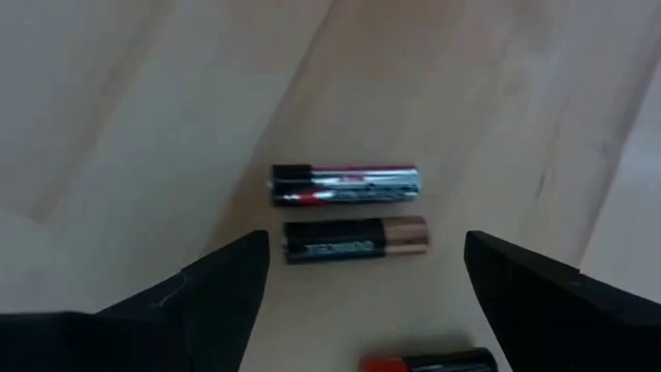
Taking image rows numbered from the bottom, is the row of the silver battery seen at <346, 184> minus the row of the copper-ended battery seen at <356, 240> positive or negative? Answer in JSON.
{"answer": "positive"}

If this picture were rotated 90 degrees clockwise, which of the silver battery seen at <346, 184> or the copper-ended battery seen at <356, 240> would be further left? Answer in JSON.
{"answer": "the copper-ended battery"}

